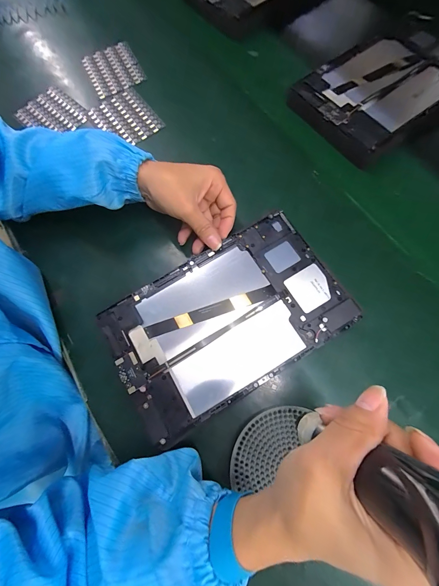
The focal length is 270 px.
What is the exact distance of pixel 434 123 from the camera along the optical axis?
0.374 m

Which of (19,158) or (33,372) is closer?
(33,372)

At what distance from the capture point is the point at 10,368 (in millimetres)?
232

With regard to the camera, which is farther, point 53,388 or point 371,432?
point 53,388

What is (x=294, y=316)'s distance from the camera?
27.9cm

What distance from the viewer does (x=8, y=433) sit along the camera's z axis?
26.3 centimetres

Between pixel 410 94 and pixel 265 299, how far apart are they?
341 millimetres

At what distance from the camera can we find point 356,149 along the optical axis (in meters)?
0.345

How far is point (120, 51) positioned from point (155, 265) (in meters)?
0.368

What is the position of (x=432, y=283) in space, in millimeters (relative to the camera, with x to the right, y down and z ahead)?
(236, -11, 302)

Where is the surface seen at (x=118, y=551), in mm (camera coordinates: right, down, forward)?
(-74, 189, 199)

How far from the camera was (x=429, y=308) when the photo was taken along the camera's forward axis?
0.957 feet

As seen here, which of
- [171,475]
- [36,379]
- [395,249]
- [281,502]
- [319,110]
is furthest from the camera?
[319,110]

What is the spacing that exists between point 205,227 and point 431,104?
1.103 feet

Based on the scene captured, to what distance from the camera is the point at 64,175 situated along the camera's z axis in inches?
11.12

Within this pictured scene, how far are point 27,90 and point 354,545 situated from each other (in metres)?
0.805

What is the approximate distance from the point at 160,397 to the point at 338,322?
0.626ft

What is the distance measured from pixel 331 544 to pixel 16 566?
212mm

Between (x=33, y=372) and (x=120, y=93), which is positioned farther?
(x=120, y=93)

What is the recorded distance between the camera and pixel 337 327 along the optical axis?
27.3 cm

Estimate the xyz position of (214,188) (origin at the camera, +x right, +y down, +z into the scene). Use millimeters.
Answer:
(-5, -113, 295)

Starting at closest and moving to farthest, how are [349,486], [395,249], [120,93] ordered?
[349,486], [395,249], [120,93]

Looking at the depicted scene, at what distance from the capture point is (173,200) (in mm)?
281
